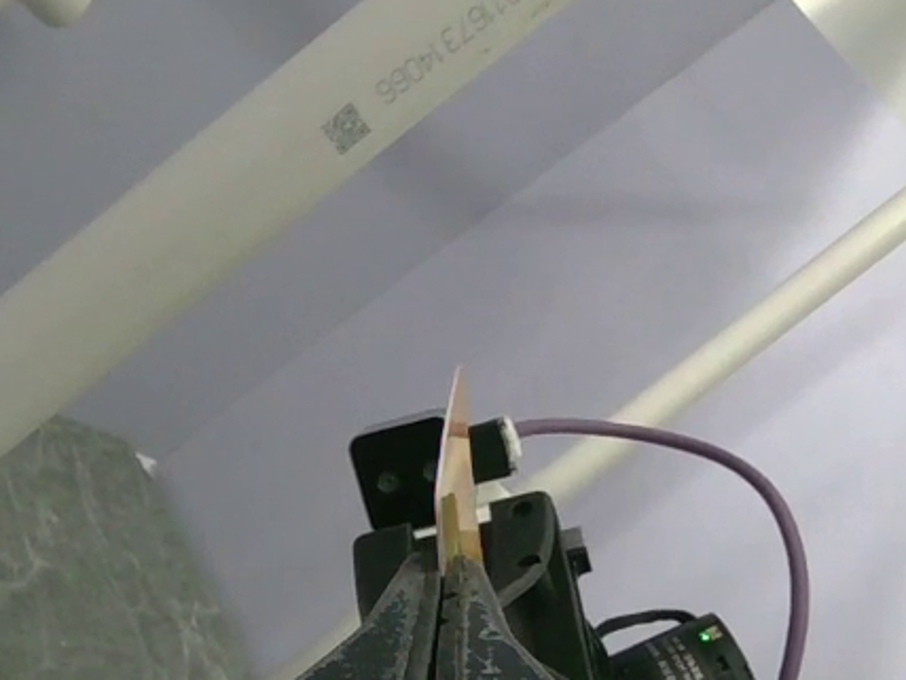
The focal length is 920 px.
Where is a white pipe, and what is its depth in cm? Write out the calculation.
Position in the image: (367, 79)
Endpoints: (32, 271), (108, 367)
Apparent span = √((108 - 32)² + (367 - 271)²) = 122 px
Actual span ≈ 2.4 cm
Distance = focal length · actual span / apparent span = 920 · 2.4 / 122 = 18.1 cm
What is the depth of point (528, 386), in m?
0.969
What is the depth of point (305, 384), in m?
1.037
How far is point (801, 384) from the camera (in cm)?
90.6
